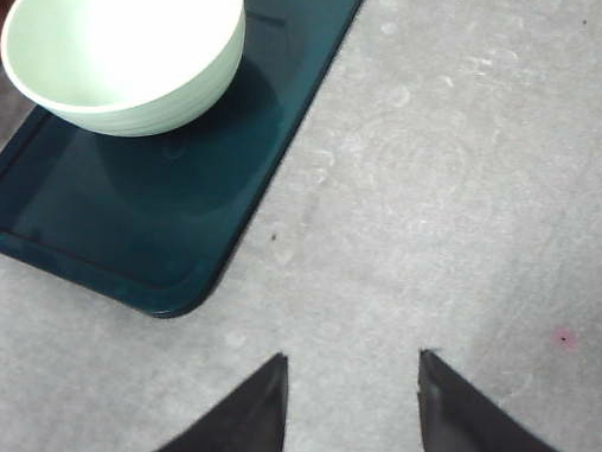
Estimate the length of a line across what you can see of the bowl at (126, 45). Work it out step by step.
Actual size ≈ 12.4 cm
Opposite edges: (1, 46), (242, 46)
Size in the image = 242 - 1 = 241 px
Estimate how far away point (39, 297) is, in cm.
29.4
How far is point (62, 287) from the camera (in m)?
0.29
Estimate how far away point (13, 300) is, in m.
0.29
